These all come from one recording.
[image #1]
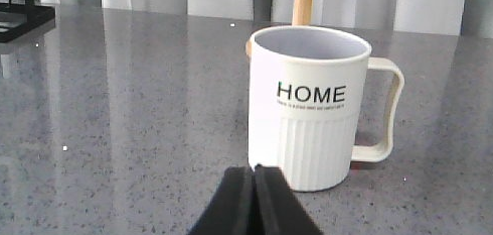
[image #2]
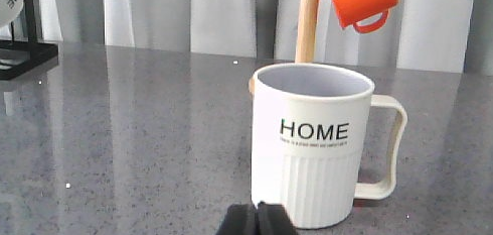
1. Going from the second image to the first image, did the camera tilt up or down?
down
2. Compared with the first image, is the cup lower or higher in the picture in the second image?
lower
